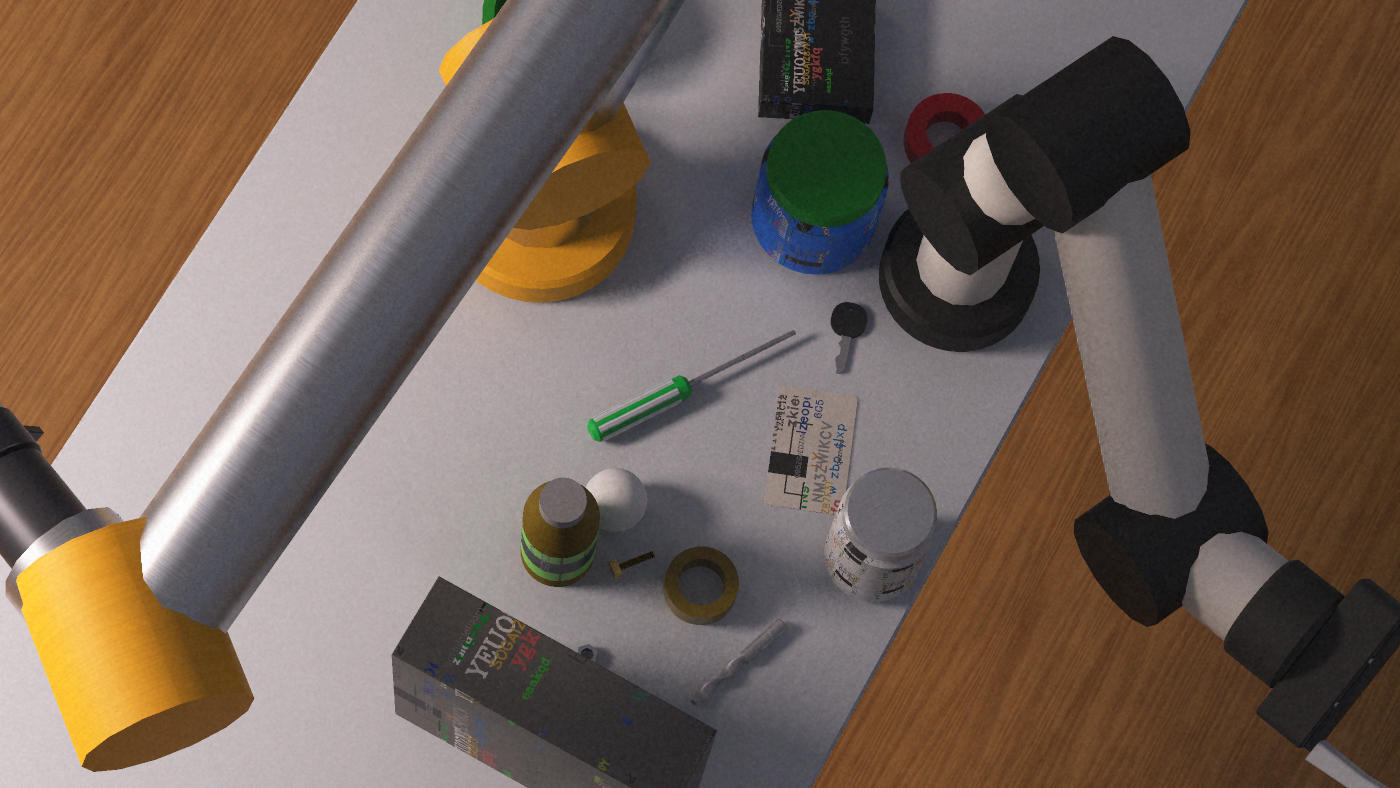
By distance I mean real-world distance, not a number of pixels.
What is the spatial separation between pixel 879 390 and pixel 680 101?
0.825ft

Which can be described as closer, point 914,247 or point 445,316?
point 445,316

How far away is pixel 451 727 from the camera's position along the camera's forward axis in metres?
2.189

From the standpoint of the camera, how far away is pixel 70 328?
328.9 centimetres

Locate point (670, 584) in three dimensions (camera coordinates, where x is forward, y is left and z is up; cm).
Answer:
(226.4, 2.0, -12.6)

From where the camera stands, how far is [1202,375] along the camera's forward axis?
3.355 metres

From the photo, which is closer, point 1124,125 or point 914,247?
point 1124,125

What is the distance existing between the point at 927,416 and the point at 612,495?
0.764ft

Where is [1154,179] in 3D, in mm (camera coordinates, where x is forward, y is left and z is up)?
(3418, -455, 215)

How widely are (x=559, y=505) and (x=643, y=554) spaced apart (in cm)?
12.7

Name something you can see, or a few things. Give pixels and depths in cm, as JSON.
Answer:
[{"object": "bolt", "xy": [628, 563], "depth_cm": 227.8}, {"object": "bottle", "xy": [559, 532], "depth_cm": 218.7}]

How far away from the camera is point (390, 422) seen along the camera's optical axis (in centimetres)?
230.6

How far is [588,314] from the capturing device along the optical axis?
92.16 inches

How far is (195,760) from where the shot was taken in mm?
2223

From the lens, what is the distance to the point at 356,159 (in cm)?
236.6

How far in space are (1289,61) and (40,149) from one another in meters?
1.255

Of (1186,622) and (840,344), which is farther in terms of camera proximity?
(1186,622)

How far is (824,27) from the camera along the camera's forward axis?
2392 millimetres
